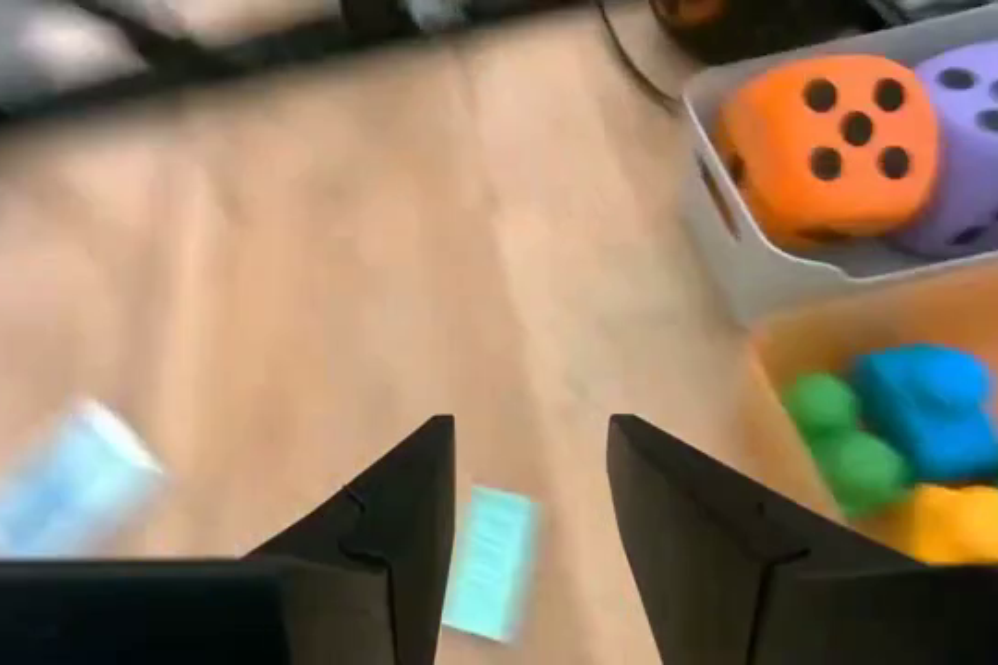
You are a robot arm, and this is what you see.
Q1. If a scanner read the photo column by column starting from the right, which would it reach first: the orange die seen at [823, 120] or the purple die seen at [989, 120]?
A1. the purple die

Q2. With a barrier placed midway between the purple die seen at [989, 120] and the orange die seen at [823, 120], which side of it in the image, right or left, would the arm reach to grab the purple die seen at [989, 120]?
A2. right

